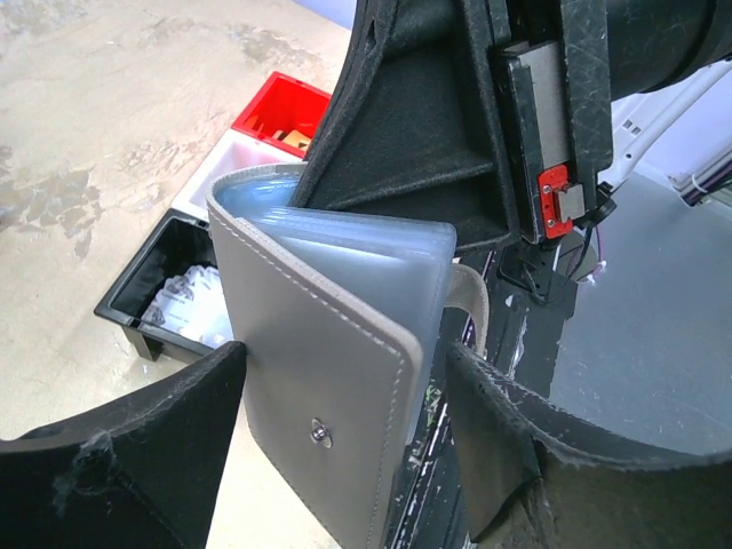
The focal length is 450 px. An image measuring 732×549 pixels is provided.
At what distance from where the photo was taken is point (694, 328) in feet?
2.030

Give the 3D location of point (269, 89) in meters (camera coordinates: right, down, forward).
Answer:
(-0.122, -0.225, 0.528)

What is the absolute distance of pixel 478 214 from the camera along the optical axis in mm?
136

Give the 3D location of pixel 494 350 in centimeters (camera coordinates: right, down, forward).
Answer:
(14.4, 8.5, 52.1)

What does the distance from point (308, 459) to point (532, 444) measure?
0.092m

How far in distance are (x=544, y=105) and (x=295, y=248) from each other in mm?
72

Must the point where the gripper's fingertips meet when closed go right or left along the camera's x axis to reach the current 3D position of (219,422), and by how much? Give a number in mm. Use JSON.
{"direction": "left", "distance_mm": 33}

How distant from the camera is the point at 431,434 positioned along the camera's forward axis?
457 millimetres

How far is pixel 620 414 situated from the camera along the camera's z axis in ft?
1.702

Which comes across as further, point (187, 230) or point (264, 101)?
point (264, 101)

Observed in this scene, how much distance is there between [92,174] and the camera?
19.64 inches

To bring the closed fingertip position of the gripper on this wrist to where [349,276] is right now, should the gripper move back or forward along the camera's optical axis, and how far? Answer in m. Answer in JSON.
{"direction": "back", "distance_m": 0.030}

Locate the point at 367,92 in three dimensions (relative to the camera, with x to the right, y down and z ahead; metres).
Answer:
(-0.001, -0.047, 0.111)

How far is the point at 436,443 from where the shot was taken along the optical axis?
451 mm

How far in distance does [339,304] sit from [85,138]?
0.560m

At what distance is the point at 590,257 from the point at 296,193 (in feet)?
1.957

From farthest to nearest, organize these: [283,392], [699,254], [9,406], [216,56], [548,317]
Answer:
[699,254], [216,56], [548,317], [9,406], [283,392]

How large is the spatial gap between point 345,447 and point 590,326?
53.2 cm

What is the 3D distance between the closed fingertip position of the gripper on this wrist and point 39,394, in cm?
37.2

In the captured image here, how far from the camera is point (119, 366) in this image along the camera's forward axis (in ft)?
1.342

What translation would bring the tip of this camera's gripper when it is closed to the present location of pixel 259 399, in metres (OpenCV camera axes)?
(-0.031, 0.017, 0.006)

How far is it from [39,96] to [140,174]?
0.543 feet

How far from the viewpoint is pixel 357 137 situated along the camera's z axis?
123 millimetres

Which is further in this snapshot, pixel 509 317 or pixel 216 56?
pixel 216 56

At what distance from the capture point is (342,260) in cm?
11.8

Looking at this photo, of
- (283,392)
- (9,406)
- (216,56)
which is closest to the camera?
(283,392)
